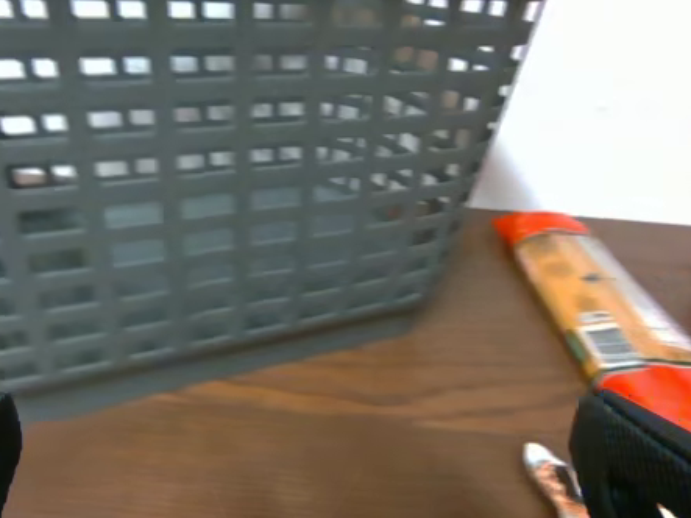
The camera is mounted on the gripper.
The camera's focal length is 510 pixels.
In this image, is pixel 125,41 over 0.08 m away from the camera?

yes

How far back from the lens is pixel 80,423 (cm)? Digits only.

29.2

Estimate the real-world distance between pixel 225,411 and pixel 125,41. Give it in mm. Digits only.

222

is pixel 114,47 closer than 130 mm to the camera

no

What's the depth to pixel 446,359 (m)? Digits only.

0.383

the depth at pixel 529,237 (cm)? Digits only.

51.1

